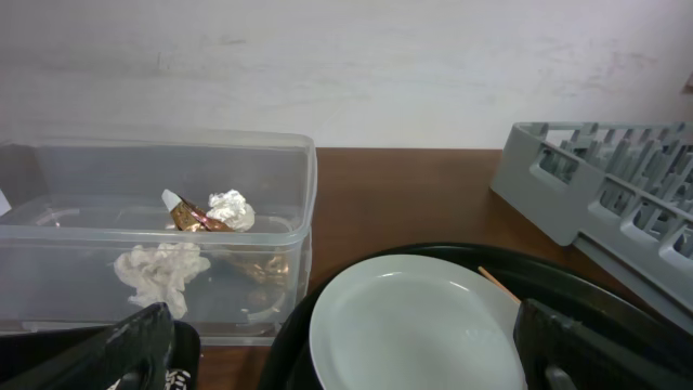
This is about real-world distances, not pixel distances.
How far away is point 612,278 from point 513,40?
41.7cm

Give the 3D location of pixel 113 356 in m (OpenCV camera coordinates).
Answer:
(-0.048, 0.033, 0.071)

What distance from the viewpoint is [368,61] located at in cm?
57.1

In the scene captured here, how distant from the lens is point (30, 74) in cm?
49.5

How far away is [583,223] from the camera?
39.7cm

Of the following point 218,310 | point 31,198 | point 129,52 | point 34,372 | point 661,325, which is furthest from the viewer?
point 129,52

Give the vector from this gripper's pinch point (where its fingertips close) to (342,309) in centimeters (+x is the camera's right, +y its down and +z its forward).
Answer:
(-0.3, 6.3, 20.7)

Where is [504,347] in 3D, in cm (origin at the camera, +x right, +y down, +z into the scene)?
(12.9, 12.4, 28.8)

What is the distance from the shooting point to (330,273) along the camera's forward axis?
14.04 inches

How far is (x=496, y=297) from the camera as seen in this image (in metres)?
0.319

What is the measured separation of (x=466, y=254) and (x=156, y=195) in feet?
1.170

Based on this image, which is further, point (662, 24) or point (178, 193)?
point (662, 24)

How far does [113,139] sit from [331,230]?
260mm

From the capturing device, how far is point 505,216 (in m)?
0.483

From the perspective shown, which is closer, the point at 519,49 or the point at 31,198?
the point at 31,198

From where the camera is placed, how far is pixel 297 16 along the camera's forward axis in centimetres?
52.0

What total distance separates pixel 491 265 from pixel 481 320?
0.079 m

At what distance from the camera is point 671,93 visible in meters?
0.706

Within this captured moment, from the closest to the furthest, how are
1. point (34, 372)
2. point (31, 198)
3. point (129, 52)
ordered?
point (34, 372), point (31, 198), point (129, 52)

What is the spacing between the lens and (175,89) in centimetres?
54.0

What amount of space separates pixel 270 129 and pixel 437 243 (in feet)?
1.175

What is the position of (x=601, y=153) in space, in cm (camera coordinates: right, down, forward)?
(40.7, -6.9, 55.7)

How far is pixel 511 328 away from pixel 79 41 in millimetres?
640

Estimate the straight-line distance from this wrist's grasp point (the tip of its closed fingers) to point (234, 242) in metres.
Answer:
0.149

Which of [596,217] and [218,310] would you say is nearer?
[218,310]

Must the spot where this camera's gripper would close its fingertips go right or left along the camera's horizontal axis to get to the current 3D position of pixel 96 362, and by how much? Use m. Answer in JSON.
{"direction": "left", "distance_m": 0.047}

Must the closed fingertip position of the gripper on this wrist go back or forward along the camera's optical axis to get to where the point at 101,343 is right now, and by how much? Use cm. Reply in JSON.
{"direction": "back", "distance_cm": 2.6}
